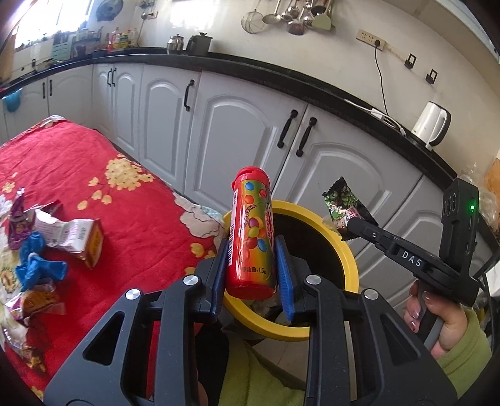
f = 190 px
Estimate the camera's range to the yellow-rimmed trash bin. Tell me briefly. -> About 0.41 metres from the camera.
Tell me how far it is between the yellow-rimmed trash bin at x=309, y=240 and the red candy tube at x=250, y=278. Tell me briefly. -> 0.35 metres or so.
Is the breadth of the red candy tube smaller than 0.012 metres? -> no
